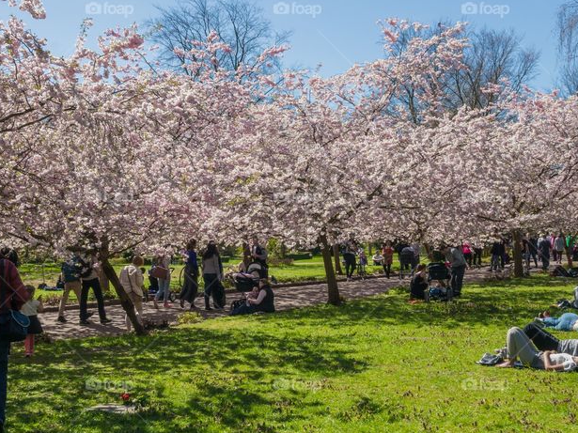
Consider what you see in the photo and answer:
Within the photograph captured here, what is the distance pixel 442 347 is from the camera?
10450 millimetres

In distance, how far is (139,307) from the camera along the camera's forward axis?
14.3 metres

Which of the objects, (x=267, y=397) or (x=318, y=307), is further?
(x=318, y=307)

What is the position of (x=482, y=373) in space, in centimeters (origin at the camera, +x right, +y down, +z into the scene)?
(265, 215, 862)

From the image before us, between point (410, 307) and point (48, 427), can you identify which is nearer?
point (48, 427)

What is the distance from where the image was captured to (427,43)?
1878cm

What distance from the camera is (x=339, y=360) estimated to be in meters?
9.71

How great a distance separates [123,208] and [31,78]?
15.0 ft

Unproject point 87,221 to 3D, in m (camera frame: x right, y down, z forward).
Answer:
(-3.70, 0.09, 11.47)

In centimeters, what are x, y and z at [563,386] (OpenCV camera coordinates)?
(339, 210, 780)

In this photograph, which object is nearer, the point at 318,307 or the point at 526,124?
the point at 318,307

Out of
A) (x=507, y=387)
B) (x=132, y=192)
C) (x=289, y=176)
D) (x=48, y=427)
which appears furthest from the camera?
(x=289, y=176)

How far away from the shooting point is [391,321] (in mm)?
13797

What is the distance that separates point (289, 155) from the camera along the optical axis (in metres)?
17.2

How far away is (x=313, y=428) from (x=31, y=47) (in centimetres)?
550

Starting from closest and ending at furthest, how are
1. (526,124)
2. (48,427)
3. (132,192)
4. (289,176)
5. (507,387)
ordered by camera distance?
(48,427) → (507,387) → (132,192) → (289,176) → (526,124)

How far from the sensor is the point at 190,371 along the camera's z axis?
9.14 meters

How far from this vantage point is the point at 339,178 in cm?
1658

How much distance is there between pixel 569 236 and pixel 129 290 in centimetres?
2393

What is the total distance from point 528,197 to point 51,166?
792 inches

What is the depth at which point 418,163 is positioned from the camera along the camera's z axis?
56.6ft

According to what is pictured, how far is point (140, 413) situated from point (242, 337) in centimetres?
540

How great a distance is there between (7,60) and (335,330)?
7953 mm
